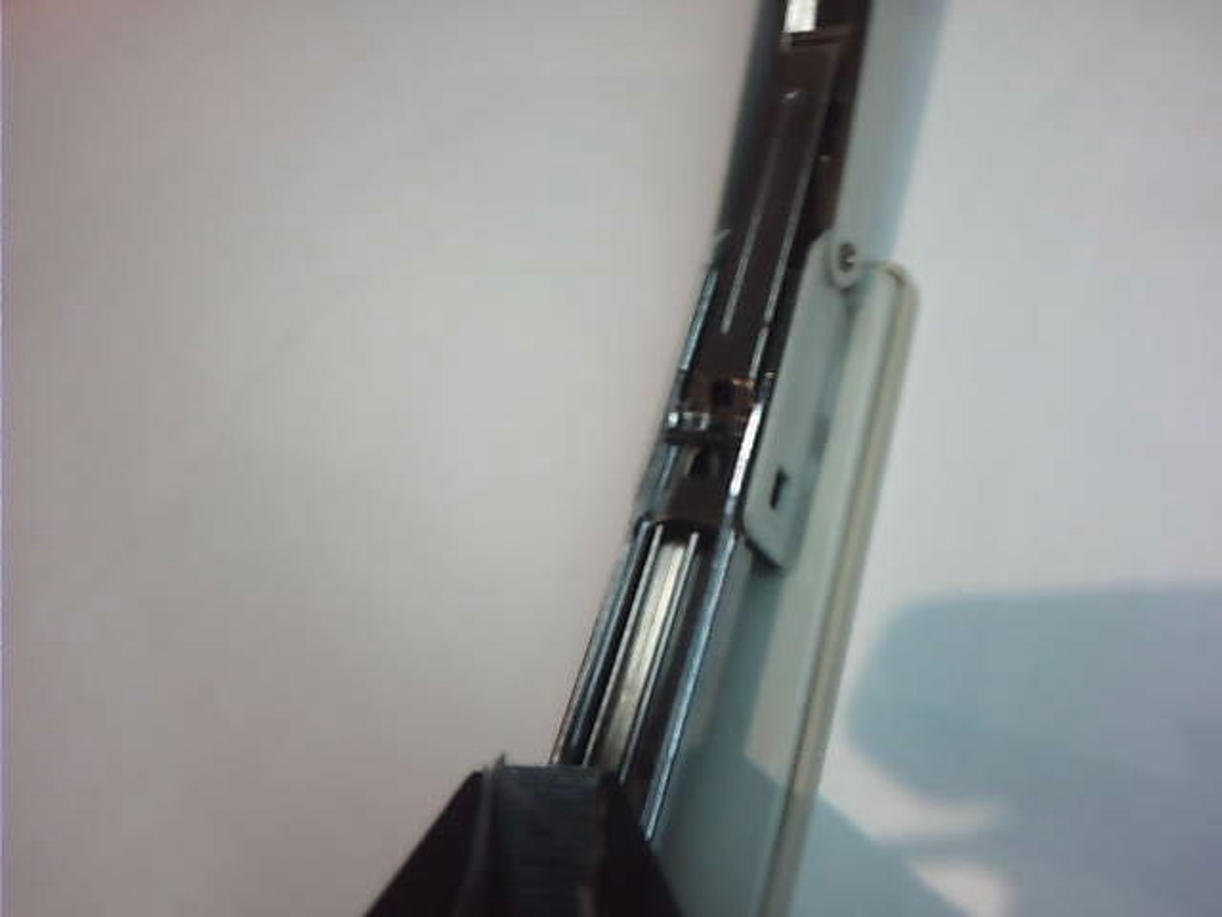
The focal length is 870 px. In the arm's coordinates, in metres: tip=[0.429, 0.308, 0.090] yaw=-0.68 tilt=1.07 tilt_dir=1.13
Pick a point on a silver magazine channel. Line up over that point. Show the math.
Silver magazine channel: pixel (659, 648)
Spot straight below the gripper: (540, 793)
Error right in the image: about 0.007 m
Error up in the image: about 0.020 m
Image right, in the arm's axes = (cos(yaw), sin(yaw)) = (cos(-0.68), sin(-0.68)) = (0.778, -0.629)
Image up, in the arm's axes = (-sin(yaw), cos(yaw)) = (0.629, 0.778)
Move = error right * image right + error up * image up = 0.007 * (0.778, -0.629) + 0.020 * (0.629, 0.778) = (0.018, 0.011) m
Target = tip + move = (0.429, 0.308) + (0.018, 0.011) = (0.447, 0.319) m
Distance to move = sqrt(0.018^2 + 0.011^2) = 0.021 m
Lined up before moving (within 0.02 m)? 0.021 >= 0.02, so no
